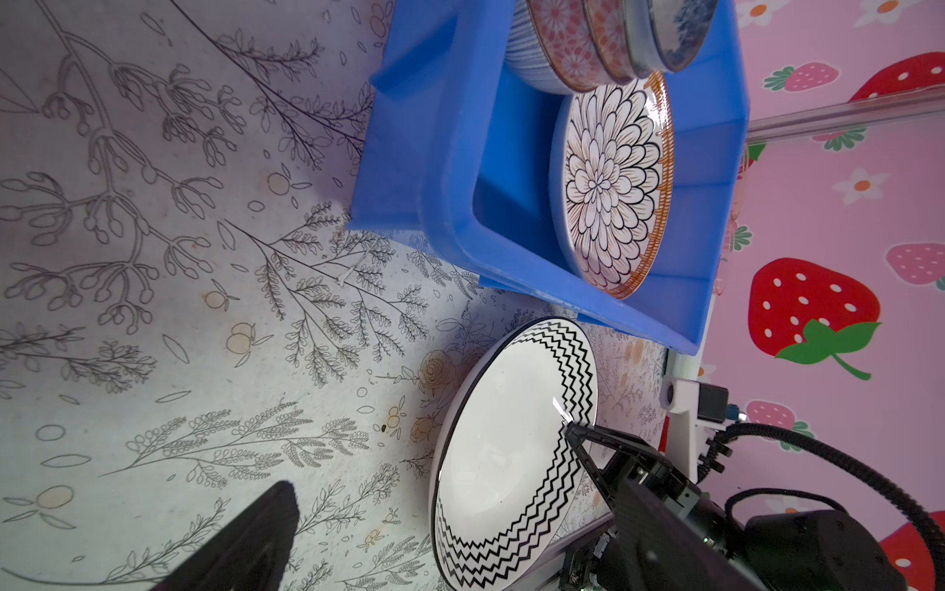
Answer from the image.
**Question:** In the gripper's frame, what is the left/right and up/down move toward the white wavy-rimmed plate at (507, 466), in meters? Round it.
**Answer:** 0.05 meters to the right, 0.16 meters down

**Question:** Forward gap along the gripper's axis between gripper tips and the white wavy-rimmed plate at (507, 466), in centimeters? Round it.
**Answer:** 15 centimeters

